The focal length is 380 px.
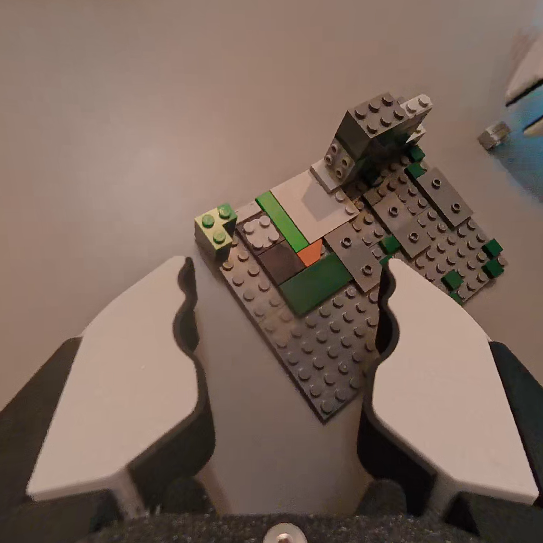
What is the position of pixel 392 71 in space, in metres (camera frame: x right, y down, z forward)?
(0.074, -0.118, 0.229)

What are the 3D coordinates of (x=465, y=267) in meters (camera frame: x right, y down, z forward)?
(0.101, -0.001, 0.190)

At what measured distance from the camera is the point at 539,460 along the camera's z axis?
61mm

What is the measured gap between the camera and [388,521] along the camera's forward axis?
0.05 meters

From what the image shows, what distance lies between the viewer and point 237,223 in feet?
0.57

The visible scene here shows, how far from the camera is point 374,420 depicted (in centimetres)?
6.9

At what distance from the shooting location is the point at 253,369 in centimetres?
15.9

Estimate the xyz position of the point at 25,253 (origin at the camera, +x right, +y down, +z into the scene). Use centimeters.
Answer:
(-9.7, -0.6, 15.8)

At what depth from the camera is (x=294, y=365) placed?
0.16 meters

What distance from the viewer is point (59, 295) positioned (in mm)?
155

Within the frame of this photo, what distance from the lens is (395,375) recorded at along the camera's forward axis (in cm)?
7.8

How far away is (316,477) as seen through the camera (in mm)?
149

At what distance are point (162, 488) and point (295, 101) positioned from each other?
0.20 m
